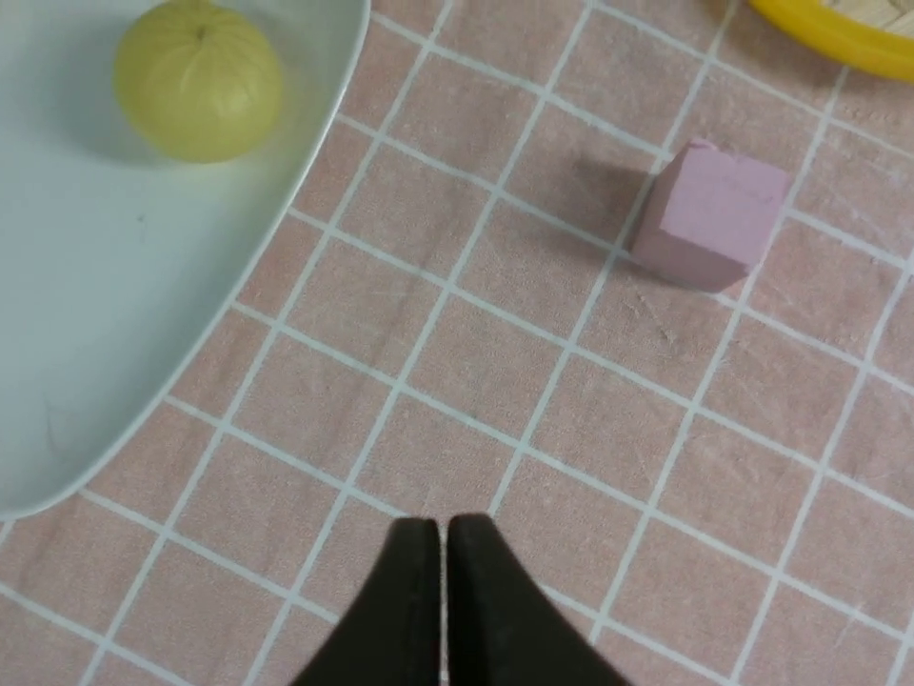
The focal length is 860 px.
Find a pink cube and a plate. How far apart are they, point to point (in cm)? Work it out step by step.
Pink cube: pixel (716, 201), depth: about 28.6 cm
Plate: pixel (14, 260), depth: about 31.2 cm
Gap in the image plane: about 24.3 cm
Depth gap = 31.2 - 28.6 = 2.6 cm
Distance = sqrt(gap in the image plane^2 + depth gap^2) = sqrt(24.3^2 + 2.6^2) = 24.4 cm
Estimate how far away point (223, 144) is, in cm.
28.6
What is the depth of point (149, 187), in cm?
31.6
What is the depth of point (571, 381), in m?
0.31
